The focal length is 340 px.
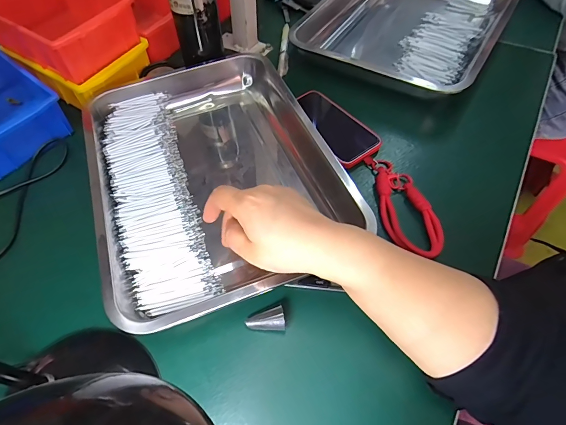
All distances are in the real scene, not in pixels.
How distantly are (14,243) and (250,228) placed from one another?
305 mm

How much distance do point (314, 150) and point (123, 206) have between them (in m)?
0.22

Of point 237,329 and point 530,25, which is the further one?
point 530,25

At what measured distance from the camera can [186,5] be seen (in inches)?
16.71

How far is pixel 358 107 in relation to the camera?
1.819 feet

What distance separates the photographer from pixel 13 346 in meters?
0.30

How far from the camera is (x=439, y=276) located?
0.889ft

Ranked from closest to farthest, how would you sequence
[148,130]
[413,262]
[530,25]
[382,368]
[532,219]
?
[413,262] → [382,368] → [148,130] → [530,25] → [532,219]

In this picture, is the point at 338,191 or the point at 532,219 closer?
the point at 338,191

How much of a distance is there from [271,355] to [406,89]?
0.40 metres

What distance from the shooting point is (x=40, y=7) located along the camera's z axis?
504mm

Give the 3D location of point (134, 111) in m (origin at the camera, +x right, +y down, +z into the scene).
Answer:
(-0.204, -0.137, 0.448)

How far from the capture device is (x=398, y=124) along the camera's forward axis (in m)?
0.53

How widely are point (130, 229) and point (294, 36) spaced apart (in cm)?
36.8

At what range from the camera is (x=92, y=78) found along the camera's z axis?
0.44 meters

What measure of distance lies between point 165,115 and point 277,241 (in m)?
0.29

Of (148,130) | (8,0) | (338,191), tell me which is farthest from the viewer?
(8,0)

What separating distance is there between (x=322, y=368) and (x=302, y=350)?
0.88 inches

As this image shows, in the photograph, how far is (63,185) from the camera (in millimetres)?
414

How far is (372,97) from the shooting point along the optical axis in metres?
0.53

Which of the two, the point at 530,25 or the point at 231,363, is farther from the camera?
the point at 530,25

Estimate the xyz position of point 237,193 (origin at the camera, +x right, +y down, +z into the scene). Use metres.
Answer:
(-0.038, -0.016, 0.281)

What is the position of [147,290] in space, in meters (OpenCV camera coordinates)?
(-0.132, 0.076, 0.320)
